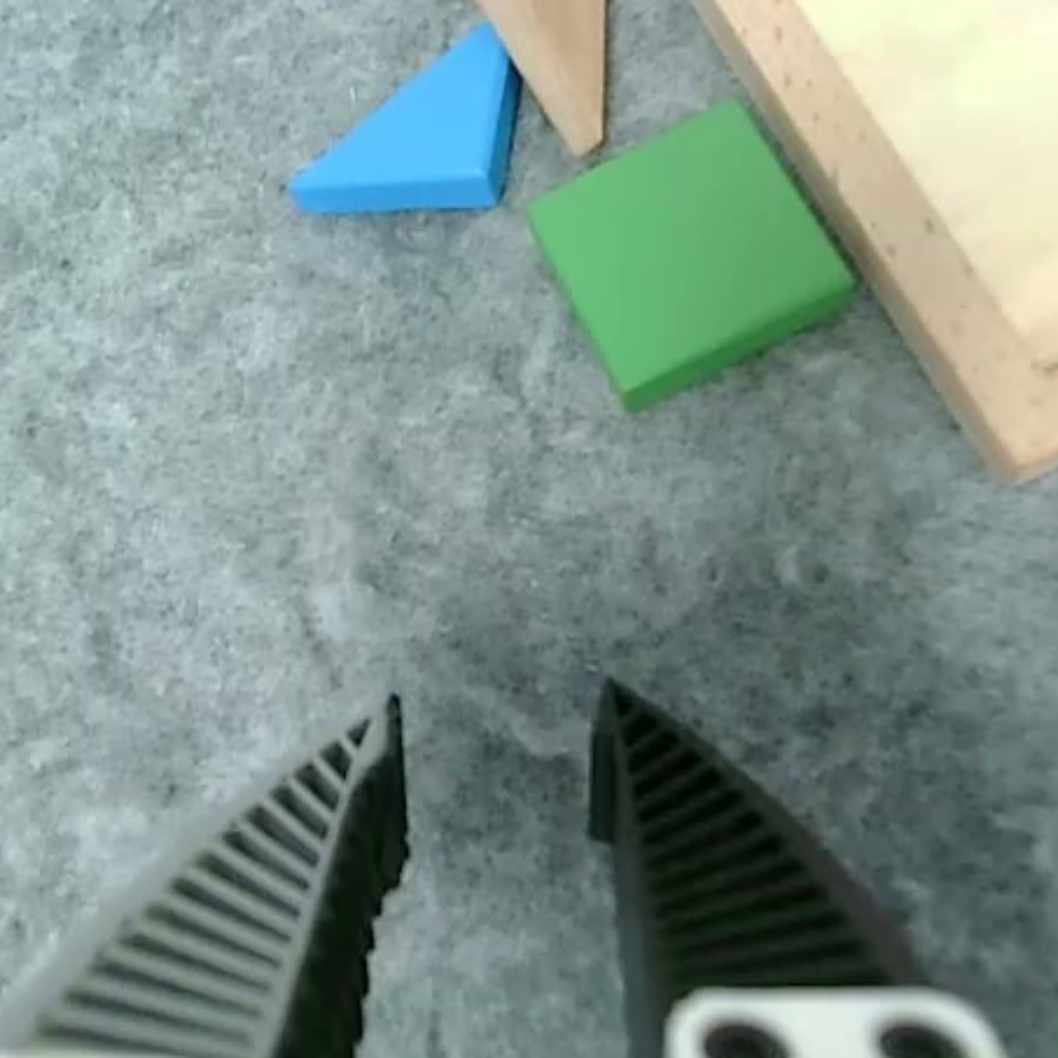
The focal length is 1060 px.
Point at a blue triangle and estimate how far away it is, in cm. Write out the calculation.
Position in the image: (430, 150)
Edges: (385, 103), (467, 206)
Size in pixels = sqrt((467 - 385)^2 + (206 - 103)^2) = 132 px
Actual size ≈ 2.1 cm
Depth = focal length * actual size / size in pixels = 1060 * 2.1 / 132 = 16.9 cm
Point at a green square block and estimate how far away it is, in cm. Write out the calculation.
Position in the image: (685, 246)
Edges: (578, 311), (800, 195)
Size in pixels = sqrt((800 - 578)^2 + (311 - 195)^2) = 250 px
Actual size ≈ 3.3 cm
Depth = focal length * actual size / size in pixels = 1060 * 3.3 / 250 = 14.0 cm
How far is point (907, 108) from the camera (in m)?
0.14
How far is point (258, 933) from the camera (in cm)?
9.1
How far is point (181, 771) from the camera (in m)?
0.16
